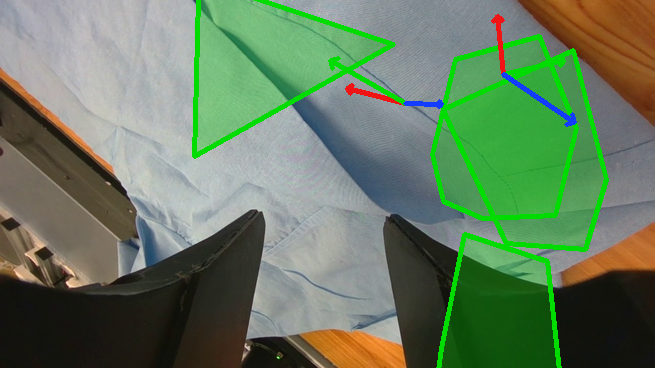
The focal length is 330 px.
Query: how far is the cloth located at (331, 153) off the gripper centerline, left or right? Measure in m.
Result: 0.005 meters right
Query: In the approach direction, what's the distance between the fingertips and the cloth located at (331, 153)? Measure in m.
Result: 0.072 meters
